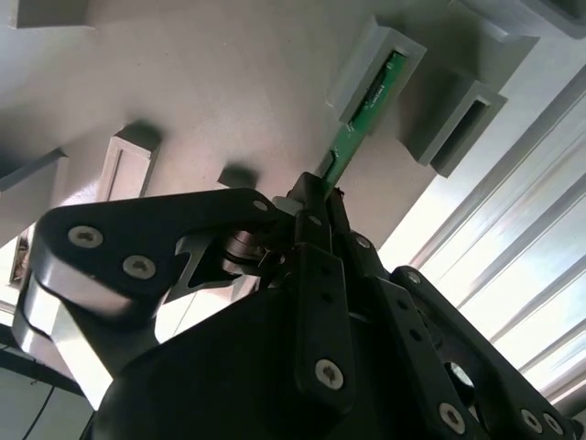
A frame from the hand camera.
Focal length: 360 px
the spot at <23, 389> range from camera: 117.6 centimeters.
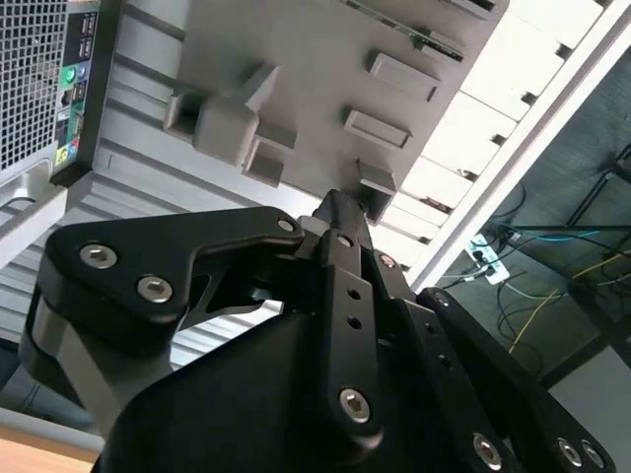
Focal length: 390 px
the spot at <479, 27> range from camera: 29.1 centimeters.
